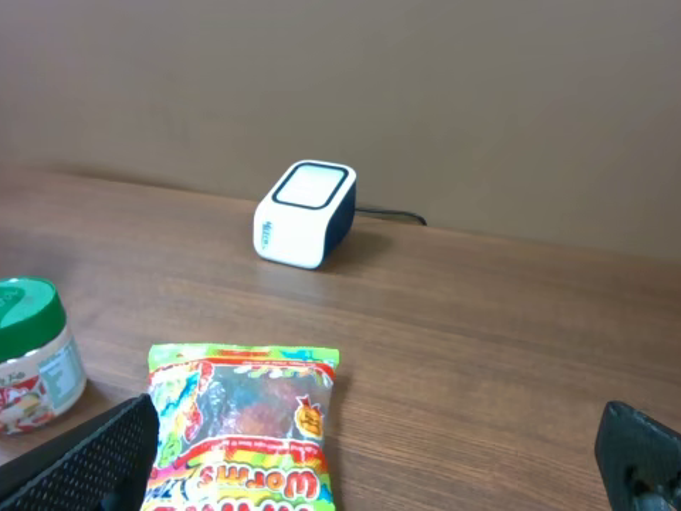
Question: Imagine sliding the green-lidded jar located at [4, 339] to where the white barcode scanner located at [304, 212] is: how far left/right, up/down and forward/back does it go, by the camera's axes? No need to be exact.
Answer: 142mm to the right; 96mm up; 229mm forward

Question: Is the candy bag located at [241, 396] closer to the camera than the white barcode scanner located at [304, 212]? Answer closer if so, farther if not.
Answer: Closer

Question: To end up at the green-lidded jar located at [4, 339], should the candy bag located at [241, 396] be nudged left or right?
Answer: Left

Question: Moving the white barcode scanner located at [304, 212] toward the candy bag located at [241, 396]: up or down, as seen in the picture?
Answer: Down

